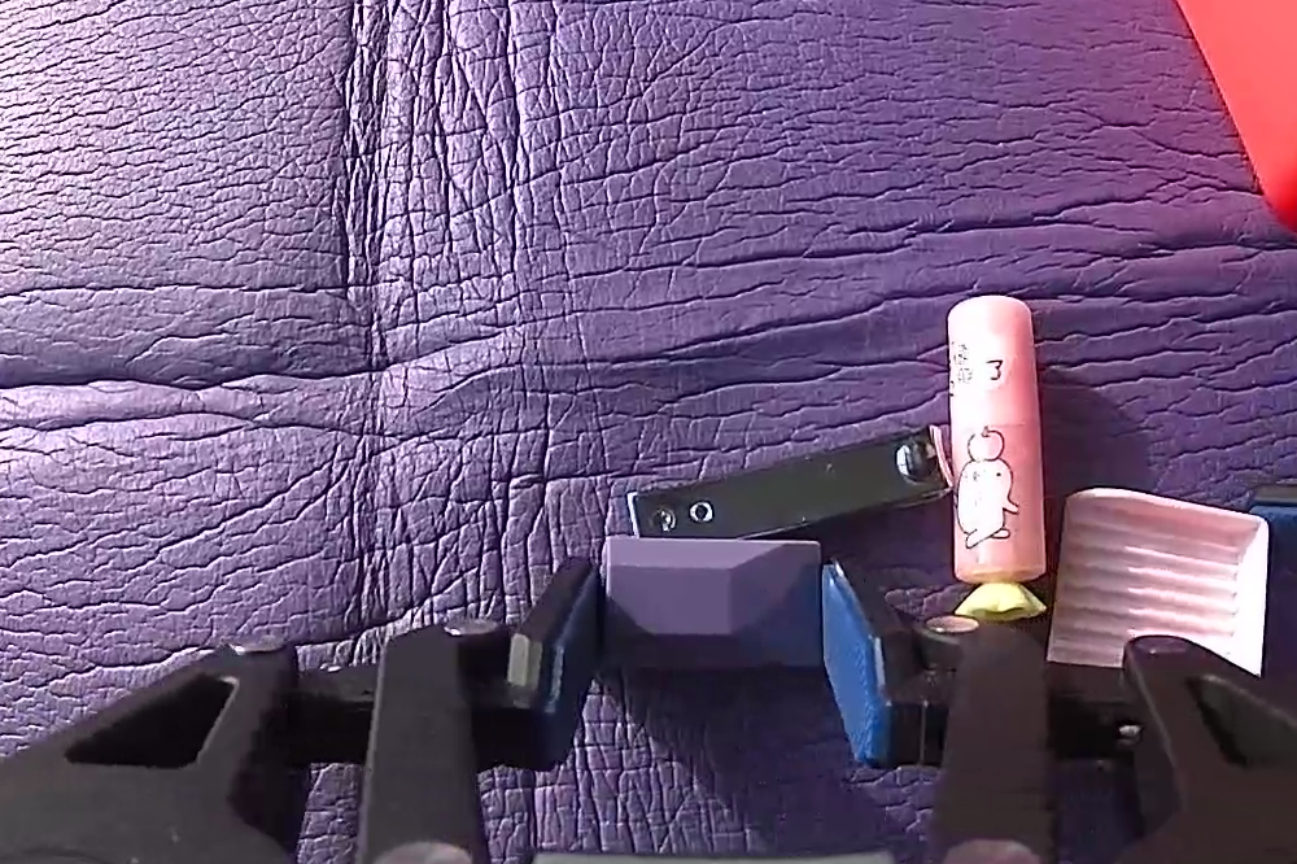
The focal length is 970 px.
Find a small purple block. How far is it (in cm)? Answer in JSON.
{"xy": [708, 601], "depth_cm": 14.9}
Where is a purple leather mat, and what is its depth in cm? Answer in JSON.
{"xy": [202, 69], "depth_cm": 21.7}
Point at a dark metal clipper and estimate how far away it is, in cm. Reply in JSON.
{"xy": [786, 497], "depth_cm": 17.1}
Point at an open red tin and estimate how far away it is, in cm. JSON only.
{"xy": [1240, 4], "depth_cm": 21.1}
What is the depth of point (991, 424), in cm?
17.1
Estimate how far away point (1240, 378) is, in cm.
19.4
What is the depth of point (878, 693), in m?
0.100
